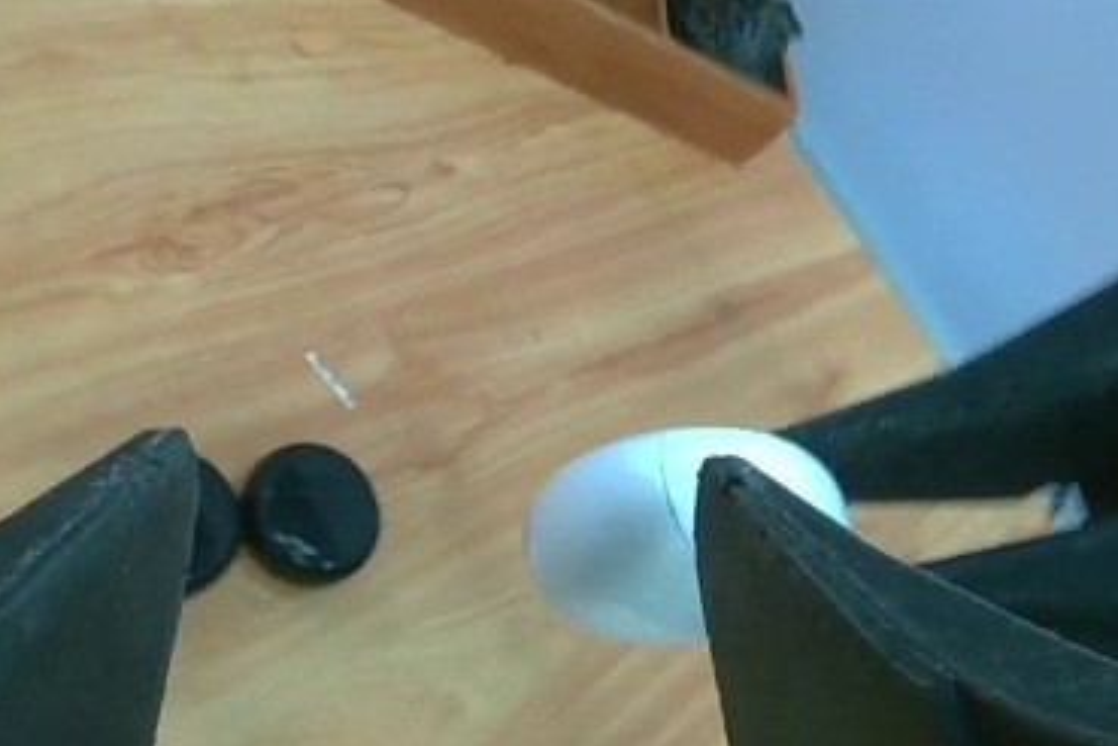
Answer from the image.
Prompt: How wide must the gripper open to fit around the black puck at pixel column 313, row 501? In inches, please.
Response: 1.8in.

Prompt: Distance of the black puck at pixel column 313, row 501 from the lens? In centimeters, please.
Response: 39.0cm.

